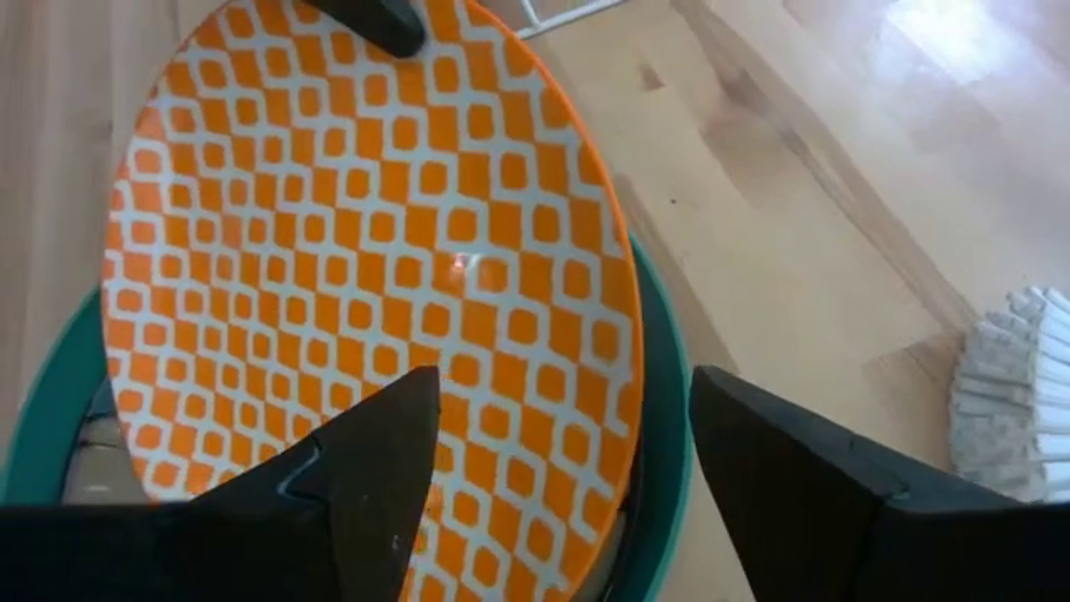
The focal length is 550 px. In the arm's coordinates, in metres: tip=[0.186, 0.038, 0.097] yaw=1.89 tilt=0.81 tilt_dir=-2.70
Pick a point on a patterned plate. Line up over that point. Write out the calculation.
Patterned plate: pixel (365, 226)
Where the gripper would land: (588, 409)
Offset right in the picture ≈ -0.067 m
Offset up in the picture ≈ 0.060 m
Picture right, in the arm's axes = (cos(yaw), sin(yaw)) = (cos(1.89), sin(1.89)) = (-0.314, 0.949)
Picture up, in the arm's axes = (-sin(yaw), cos(yaw)) = (-0.949, -0.314)
Move = offset right × picture right + offset up × picture up = -0.067 × (-0.314, 0.949) + 0.060 × (-0.949, -0.314) = (-0.036, -0.082) m
Target = tip + move = (0.186, 0.038) + (-0.036, -0.082) = (0.150, -0.044) m
Distance to move = √((-0.036)² + (-0.082)²) = 0.090 m
Lined up before moving (within 0.02 m)? 0.090 ≥ 0.02, so no
